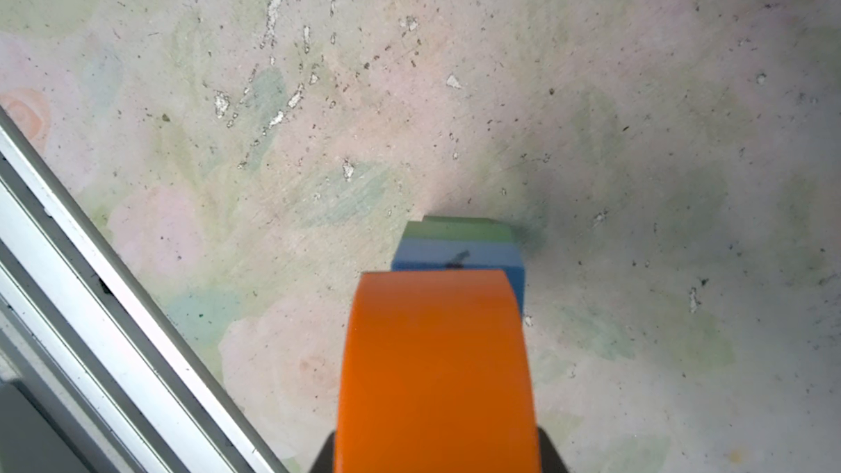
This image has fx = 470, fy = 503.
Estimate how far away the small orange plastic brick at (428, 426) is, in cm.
7.4
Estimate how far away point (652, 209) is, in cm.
22.1
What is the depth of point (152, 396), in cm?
24.5
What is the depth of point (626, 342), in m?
0.230
